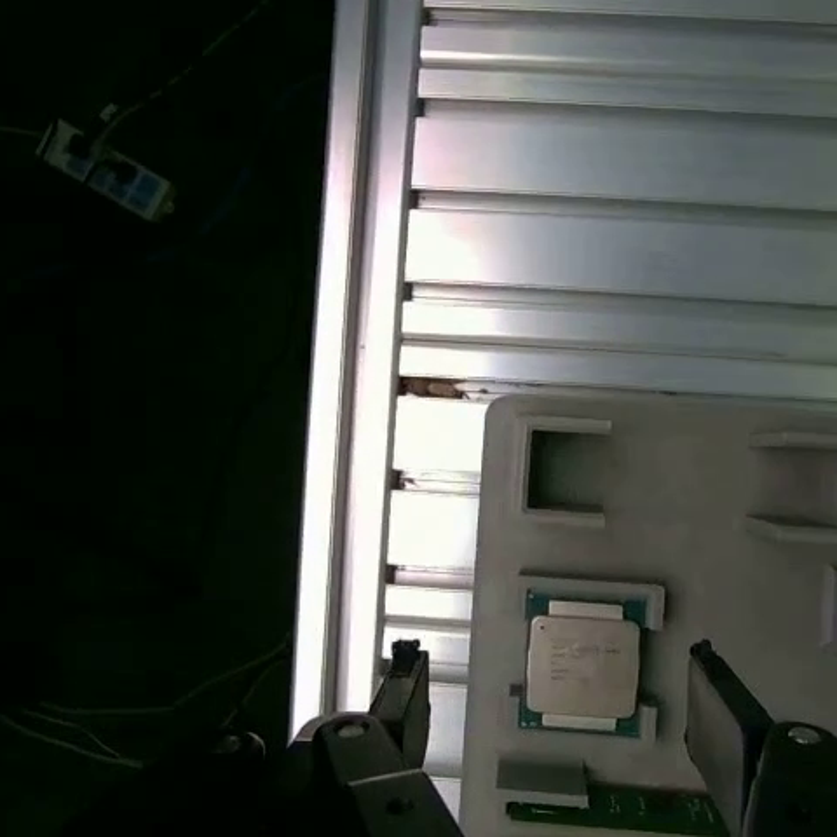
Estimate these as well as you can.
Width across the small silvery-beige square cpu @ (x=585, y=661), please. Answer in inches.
Approximately 1.7 inches.
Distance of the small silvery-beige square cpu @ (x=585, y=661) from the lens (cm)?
26.6 centimetres, roughly.
